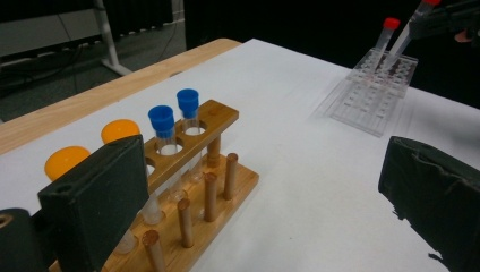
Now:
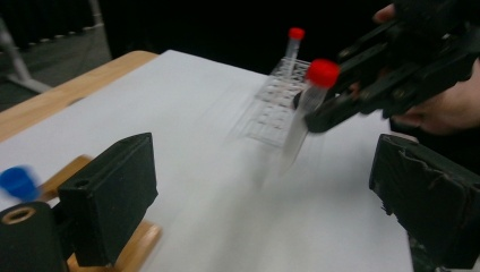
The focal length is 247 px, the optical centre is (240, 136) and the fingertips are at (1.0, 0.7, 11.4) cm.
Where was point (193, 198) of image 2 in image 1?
[282, 159]
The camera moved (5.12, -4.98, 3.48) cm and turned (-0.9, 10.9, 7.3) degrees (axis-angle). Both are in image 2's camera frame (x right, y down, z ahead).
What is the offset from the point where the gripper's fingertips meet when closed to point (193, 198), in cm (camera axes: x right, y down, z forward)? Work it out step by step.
Match in image 1: (282, 159)
Lens distortion: small
Without the rotation = (282, 159) rotated by (0.9, -10.9, -7.3) degrees = (237, 152)
Shift in y = 152 - 198 = -46 px
Pixels from centre = 152 - 136 = 16 px
Depth = (focal length * move down - pixels from centre * move ahead) / shift = (247 * (-4.98) - 16 * 3.48) / (-46) = (-1230.06 - 55.68) / (-46) = -1285.74 / (-46) = 28.0 cm
Right of the camera = (x - centre x) * depth / focal length = (193 - 240) * 28.0 / 247 = -5.3 cm
Down from the camera = (y - centre y) * depth / focal length = (198 - 136) * 28.0 / 247 = 7.0 cm
Offset = (right, down, depth) - fingertips = (-5.3, 7.0, 28.0) - (1.0, 0.7, 11.4) = (-6.3, 6.3, 16.6) cm
Between the fingers? no
